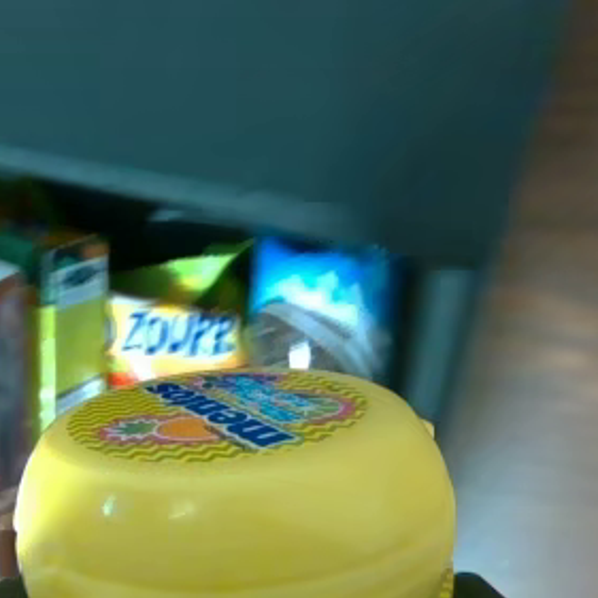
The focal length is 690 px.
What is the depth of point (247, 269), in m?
0.24
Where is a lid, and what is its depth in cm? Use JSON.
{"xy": [233, 520], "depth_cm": 7.1}
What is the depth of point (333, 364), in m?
0.20
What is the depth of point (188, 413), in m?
0.09
